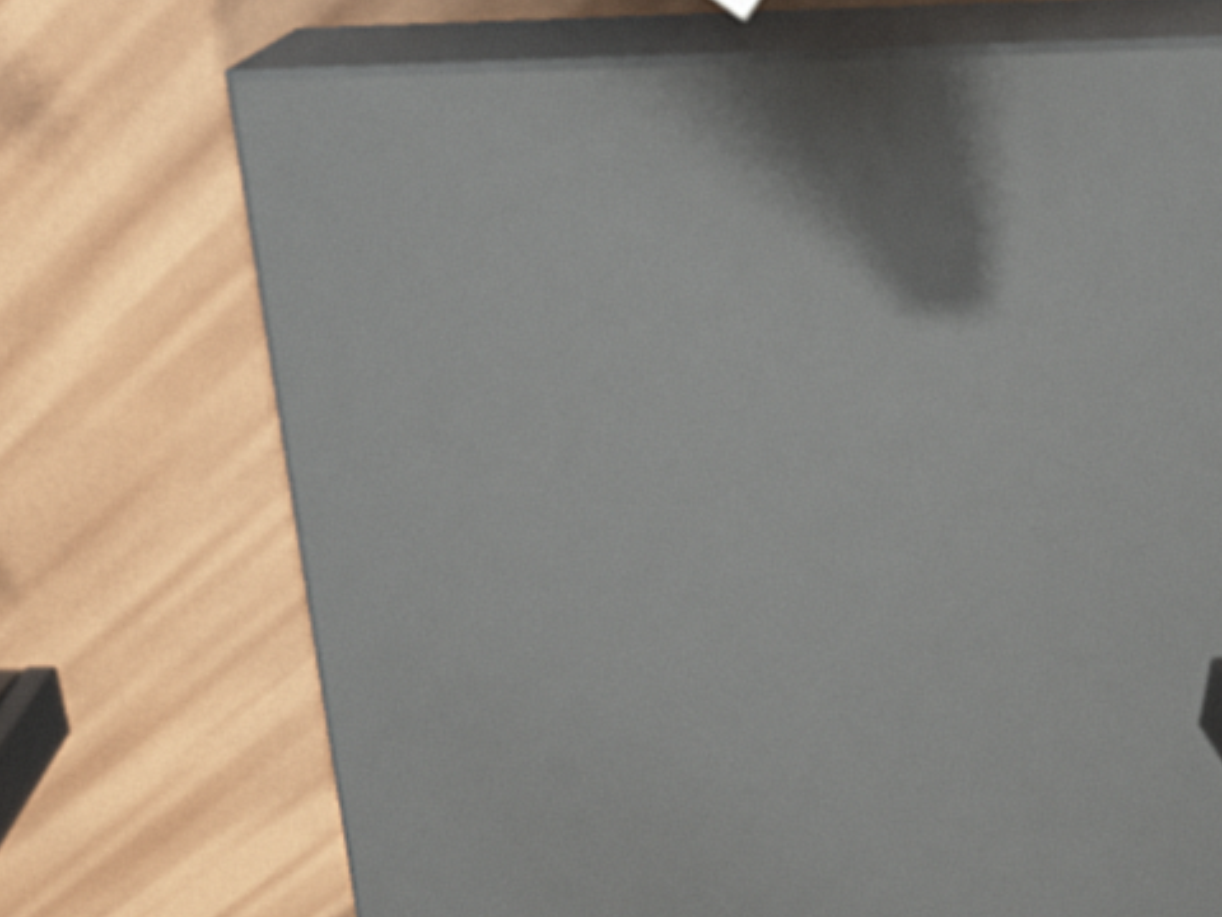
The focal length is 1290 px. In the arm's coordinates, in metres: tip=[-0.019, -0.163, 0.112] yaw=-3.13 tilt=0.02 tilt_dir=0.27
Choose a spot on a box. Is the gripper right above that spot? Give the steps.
Box: pixel (843, 475)
Going straight down, the gripper lands at: (637, 428)
Gap right in the image: about 0.019 m
Gap up in the image: about -0.005 m
Image right, in the arm's axes = (cos(yaw), sin(yaw)) = (cos(-3.13), sin(-3.13)) = (-1.000, -0.012)
Image up, in the arm's axes = (-sin(yaw), cos(yaw)) = (0.012, -1.000)
Move = gap right * image right + gap up * image up = 0.019 * (-1.000, -0.012) + (-0.005) * (0.012, -1.000) = (-0.019, 0.005) m
Target = tip + move = (-0.019, -0.163) + (-0.019, 0.005) = (-0.038, -0.158) m
Distance to move = sqrt((-0.019)^2 + 0.005^2) = 0.01965 m
Lined up (within 0.02 m)? 0.01965 < 0.02, so yes
